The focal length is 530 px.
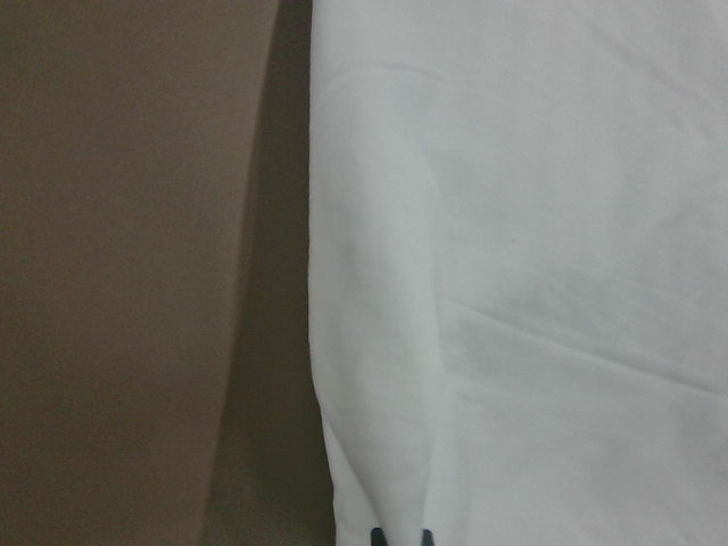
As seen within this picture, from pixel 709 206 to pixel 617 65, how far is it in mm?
90

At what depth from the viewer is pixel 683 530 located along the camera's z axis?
243 mm

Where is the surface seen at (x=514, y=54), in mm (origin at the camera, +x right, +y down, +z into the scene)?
(69, -102, 244)

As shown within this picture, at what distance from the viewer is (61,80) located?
0.563ft

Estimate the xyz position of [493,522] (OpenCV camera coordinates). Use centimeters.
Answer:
(5.0, 9.6, 20.5)

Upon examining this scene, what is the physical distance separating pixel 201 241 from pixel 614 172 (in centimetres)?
19.7

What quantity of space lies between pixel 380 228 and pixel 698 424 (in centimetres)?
19.4

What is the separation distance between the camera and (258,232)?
189 millimetres

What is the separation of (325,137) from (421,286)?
64mm

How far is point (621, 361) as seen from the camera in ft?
0.790

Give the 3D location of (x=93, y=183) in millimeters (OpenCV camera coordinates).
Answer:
(-87, -30, 171)

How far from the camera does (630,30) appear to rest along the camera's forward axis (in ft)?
0.911

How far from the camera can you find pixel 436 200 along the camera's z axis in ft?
0.701

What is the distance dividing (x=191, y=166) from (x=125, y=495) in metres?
0.108

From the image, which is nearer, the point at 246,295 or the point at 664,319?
the point at 246,295

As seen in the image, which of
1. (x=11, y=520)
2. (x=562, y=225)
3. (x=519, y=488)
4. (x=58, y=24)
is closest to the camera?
(x=11, y=520)

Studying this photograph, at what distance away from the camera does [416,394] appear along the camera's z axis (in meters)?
0.175

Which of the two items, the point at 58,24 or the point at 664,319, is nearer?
the point at 58,24

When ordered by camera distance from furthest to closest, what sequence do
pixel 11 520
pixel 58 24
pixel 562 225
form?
pixel 562 225
pixel 58 24
pixel 11 520

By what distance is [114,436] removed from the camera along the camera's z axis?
0.162m

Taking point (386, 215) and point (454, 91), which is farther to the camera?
point (454, 91)

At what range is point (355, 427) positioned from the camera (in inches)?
6.41

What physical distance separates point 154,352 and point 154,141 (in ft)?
0.233
